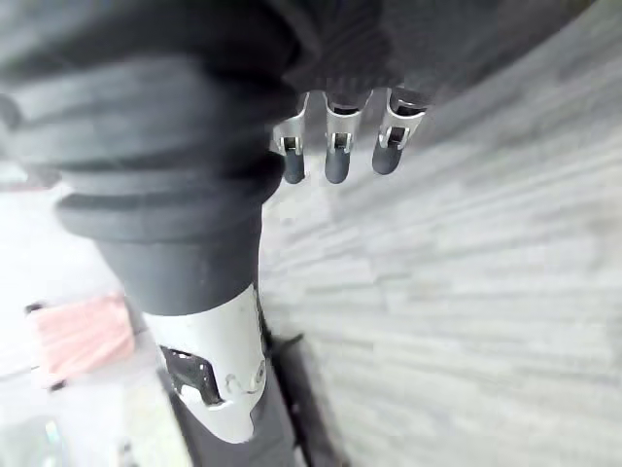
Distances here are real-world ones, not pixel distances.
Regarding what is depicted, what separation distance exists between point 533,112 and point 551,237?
0.741ft

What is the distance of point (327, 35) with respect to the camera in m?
0.056

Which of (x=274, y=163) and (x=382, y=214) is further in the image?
(x=382, y=214)

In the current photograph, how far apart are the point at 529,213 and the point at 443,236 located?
166mm

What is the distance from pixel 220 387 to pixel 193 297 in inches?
1.40

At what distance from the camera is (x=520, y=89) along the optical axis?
1.718 ft

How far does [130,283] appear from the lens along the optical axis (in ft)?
0.213

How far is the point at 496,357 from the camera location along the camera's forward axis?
2.133ft

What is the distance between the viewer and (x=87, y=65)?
3.8cm

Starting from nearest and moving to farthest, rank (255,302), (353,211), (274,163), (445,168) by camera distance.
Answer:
1. (274,163)
2. (255,302)
3. (445,168)
4. (353,211)

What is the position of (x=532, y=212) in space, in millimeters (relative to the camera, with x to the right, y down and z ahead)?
(425, -55, 539)

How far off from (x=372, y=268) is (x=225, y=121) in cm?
83.1

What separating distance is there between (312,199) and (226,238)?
0.940 metres

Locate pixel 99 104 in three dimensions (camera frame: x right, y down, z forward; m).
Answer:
(-0.029, -0.019, 0.042)

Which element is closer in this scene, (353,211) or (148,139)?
(148,139)

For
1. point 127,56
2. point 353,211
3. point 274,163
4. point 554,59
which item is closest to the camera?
point 127,56

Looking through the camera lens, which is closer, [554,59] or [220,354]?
[220,354]

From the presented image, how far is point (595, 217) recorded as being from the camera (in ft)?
1.562

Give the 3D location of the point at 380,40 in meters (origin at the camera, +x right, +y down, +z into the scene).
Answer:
(0.018, -0.047, 0.069)

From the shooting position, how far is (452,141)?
24.40 inches

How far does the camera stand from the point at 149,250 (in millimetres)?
58

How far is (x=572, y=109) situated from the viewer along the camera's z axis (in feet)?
1.564

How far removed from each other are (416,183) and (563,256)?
0.311 meters
